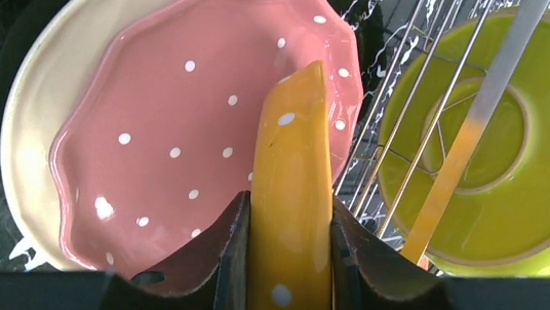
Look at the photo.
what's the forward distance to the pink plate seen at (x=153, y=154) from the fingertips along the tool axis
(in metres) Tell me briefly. Around 0.044 meters to go.
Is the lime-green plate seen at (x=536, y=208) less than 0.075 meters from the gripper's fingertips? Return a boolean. False
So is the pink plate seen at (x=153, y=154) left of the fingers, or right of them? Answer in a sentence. Pretty sure it's left.
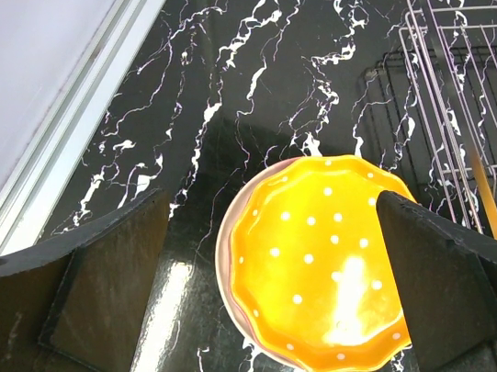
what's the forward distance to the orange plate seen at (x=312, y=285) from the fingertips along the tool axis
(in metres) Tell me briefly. Around 0.042 meters to go.
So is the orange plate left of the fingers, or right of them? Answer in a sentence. Pretty sure it's right.
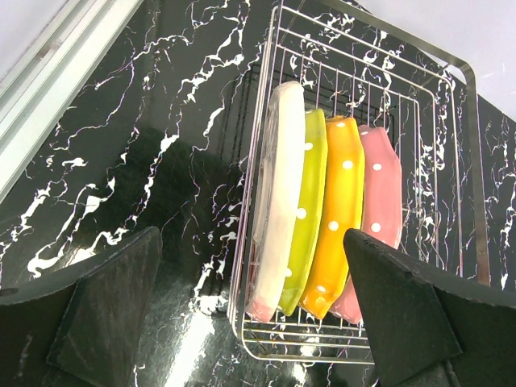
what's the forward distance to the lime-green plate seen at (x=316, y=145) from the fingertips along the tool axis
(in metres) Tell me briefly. Around 0.091 meters to go.
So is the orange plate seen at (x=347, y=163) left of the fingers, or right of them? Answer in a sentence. Pretty sure it's right.
